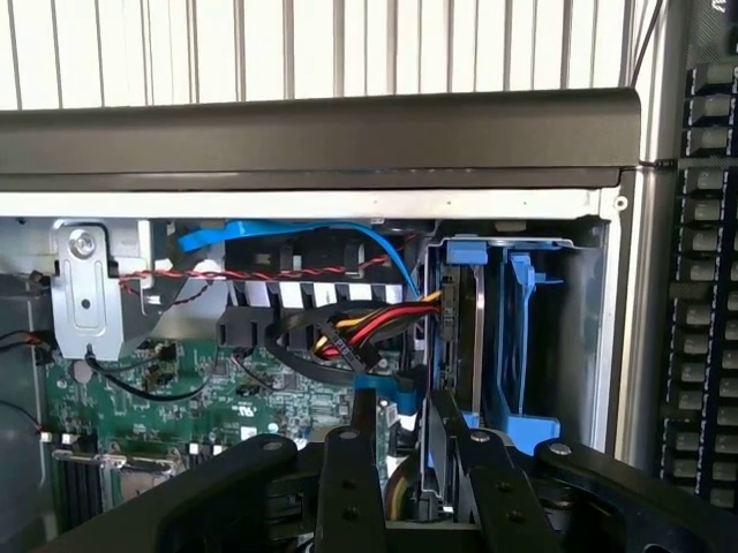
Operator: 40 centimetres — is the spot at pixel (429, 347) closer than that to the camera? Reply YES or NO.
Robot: YES
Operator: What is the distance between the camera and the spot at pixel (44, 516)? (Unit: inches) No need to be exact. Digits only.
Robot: 16
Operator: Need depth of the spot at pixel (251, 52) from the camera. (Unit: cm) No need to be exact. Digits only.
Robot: 36
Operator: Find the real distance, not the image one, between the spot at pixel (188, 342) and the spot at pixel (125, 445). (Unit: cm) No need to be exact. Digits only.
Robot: 11
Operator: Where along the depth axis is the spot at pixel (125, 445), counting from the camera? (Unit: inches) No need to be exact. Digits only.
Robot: 15
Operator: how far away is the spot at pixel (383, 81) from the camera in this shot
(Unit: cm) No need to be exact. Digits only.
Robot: 34
